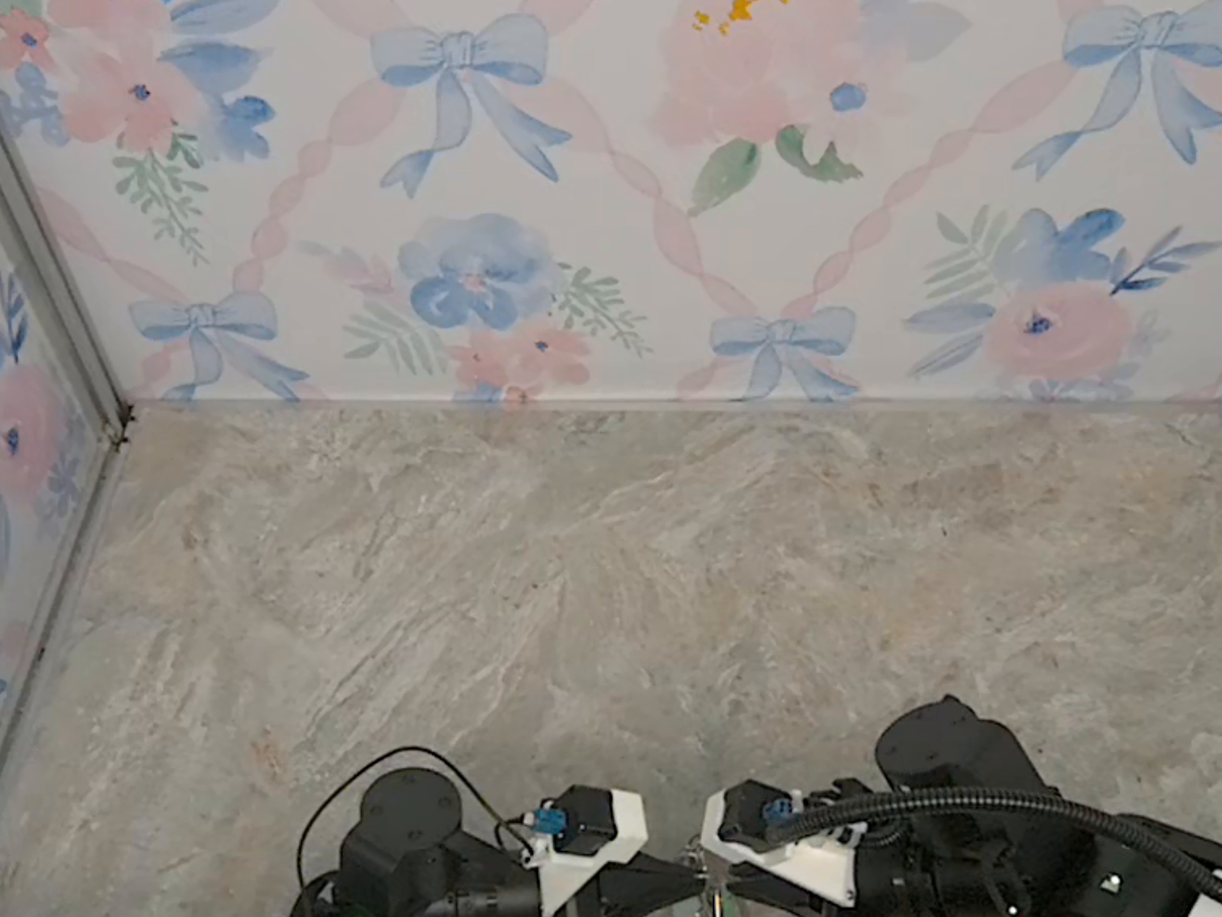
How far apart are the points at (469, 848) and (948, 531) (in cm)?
63.8
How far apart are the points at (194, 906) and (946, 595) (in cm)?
68.3
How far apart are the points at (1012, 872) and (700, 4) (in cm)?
69.5
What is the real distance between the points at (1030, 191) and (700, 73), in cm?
32.1
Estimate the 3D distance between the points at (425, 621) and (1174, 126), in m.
0.78
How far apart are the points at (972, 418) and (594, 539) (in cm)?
41.7
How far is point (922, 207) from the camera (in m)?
1.09
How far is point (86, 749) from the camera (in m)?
0.99
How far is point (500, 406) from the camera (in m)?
1.26
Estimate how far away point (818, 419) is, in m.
1.24
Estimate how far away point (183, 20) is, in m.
0.95
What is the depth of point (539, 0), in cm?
94.7
